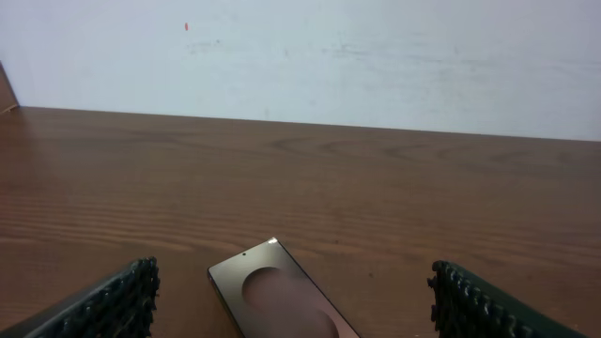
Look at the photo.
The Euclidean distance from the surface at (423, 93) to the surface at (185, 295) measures 53.8 centimetres.
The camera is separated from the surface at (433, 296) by 28.6 centimetres.
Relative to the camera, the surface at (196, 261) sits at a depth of 30.2 centimetres.
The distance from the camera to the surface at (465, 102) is 60.7 centimetres.
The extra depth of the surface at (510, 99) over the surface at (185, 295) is 33.6 centimetres.
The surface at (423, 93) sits 59.4 centimetres from the camera.
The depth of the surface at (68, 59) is 54.5 centimetres.
